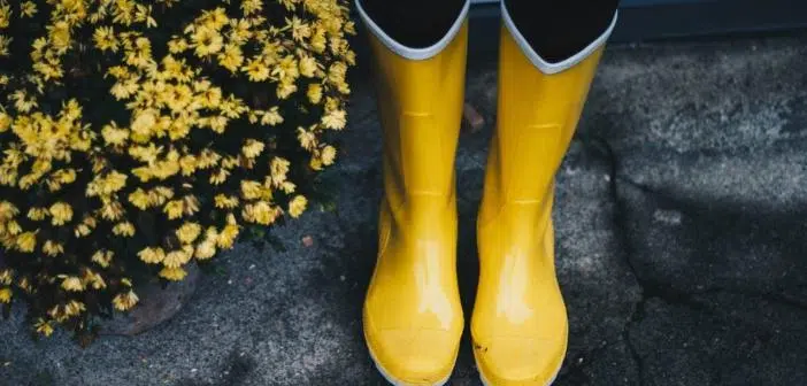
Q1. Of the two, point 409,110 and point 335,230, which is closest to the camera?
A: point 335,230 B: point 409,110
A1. B

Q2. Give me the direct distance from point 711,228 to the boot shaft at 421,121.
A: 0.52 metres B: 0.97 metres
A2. A

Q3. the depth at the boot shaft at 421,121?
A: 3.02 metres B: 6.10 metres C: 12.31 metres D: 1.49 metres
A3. D

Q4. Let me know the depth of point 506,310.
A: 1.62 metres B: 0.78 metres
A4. A

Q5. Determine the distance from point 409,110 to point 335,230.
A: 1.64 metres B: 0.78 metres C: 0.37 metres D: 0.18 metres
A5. C

